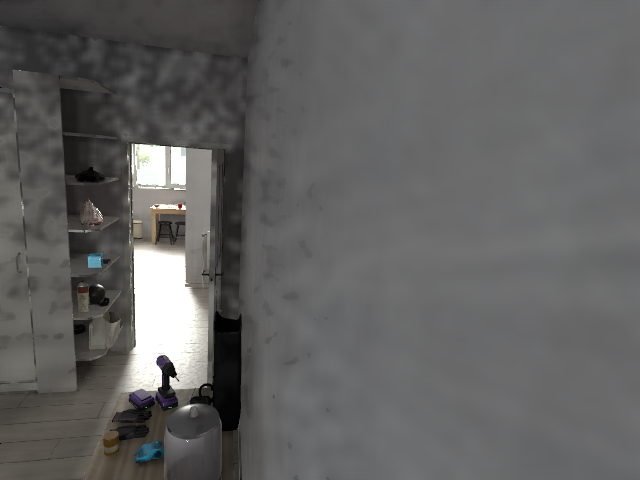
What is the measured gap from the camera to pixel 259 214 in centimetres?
161.9

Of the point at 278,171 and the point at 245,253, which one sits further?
the point at 245,253

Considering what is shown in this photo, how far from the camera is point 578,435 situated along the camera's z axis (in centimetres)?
14.1

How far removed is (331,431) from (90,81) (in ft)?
10.247

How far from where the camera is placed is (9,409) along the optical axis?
9.397 ft

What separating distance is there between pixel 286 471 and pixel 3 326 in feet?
10.592

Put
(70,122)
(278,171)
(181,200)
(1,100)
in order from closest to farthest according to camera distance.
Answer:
(278,171) → (1,100) → (70,122) → (181,200)

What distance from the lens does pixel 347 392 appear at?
0.403 meters

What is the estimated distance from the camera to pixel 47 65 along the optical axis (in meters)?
3.153

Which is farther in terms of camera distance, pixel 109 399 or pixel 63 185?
pixel 109 399

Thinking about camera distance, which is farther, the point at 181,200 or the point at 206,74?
the point at 181,200

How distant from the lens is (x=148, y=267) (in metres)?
6.425

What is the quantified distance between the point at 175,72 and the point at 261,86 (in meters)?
2.074

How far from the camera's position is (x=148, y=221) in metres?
8.517

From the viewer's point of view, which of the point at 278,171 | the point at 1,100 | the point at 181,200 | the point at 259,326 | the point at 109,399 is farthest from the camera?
the point at 181,200

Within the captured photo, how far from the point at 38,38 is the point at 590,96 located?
13.400 ft

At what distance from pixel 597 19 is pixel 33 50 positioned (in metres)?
4.078

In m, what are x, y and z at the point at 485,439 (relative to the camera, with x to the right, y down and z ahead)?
(0.081, 0.098, 0.190)

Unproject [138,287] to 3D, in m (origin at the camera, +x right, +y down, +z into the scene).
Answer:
(-2.568, 0.672, 5.497)

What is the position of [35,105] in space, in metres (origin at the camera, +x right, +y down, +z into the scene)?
(-1.939, -0.917, 2.648)

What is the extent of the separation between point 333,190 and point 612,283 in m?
0.368

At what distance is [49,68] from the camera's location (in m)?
3.160

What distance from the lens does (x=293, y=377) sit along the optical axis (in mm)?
718
